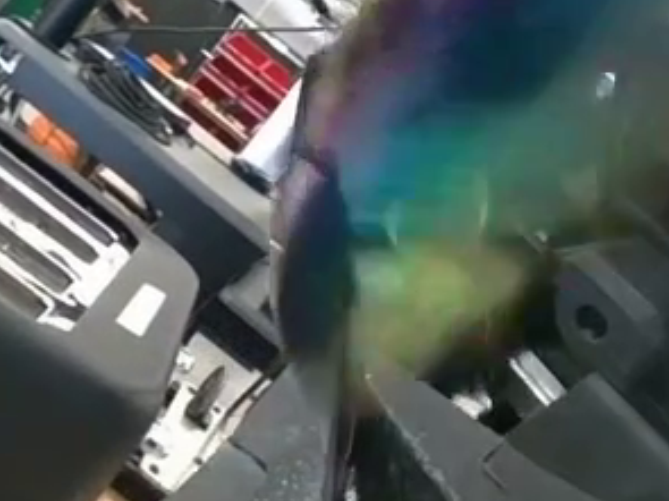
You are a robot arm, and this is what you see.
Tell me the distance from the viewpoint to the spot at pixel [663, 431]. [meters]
0.130
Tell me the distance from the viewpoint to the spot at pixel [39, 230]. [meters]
0.347
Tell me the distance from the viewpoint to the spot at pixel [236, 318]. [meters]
0.891
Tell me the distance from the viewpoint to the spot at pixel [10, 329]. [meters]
0.239
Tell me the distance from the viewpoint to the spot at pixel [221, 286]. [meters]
0.893
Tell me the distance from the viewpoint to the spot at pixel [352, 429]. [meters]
0.090
